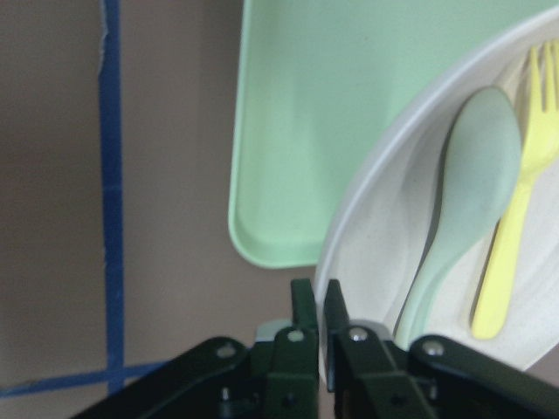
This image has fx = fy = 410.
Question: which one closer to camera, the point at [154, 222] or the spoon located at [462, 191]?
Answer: The spoon located at [462, 191].

